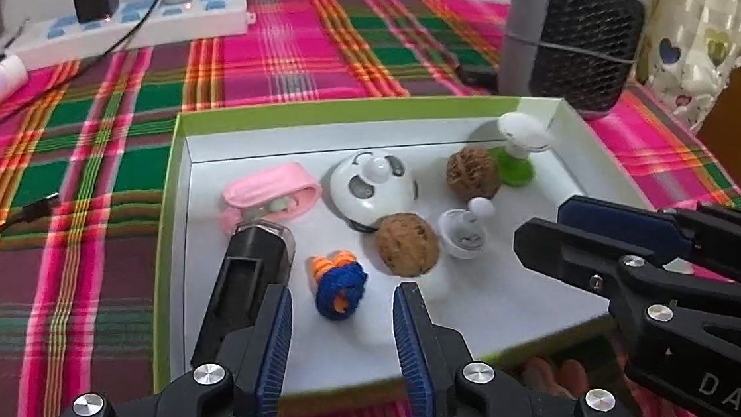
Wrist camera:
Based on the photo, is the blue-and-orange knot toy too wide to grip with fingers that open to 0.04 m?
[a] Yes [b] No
[b]

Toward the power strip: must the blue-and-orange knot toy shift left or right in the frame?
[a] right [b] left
[b]

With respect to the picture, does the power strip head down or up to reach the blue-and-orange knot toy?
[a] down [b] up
[a]

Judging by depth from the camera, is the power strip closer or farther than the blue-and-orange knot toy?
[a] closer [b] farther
[b]

